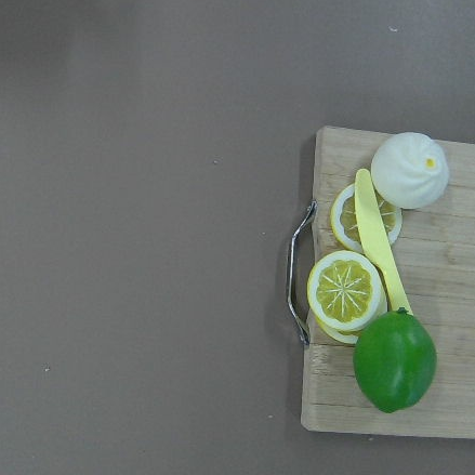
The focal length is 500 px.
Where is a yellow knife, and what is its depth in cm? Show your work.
Position in the image: (372, 228)
Edge pixels: (362, 248), (387, 240)
Size in the image = √((387 - 362)² + (248 - 240)²) = 26 px
Real size ≈ 2.1 cm
Depth = focal length · real size / size in the image = 500 · 2.1 / 26 = 40.4 cm
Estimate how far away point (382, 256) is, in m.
0.387
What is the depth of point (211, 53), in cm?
41.7
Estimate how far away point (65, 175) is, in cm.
39.2
